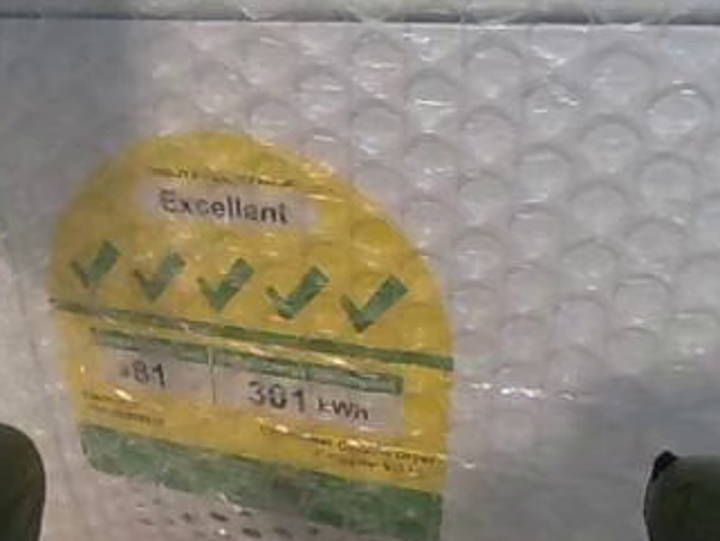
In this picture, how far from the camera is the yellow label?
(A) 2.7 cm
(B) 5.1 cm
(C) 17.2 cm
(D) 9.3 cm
(C)

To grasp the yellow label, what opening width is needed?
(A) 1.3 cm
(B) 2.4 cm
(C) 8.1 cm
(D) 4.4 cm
(C)

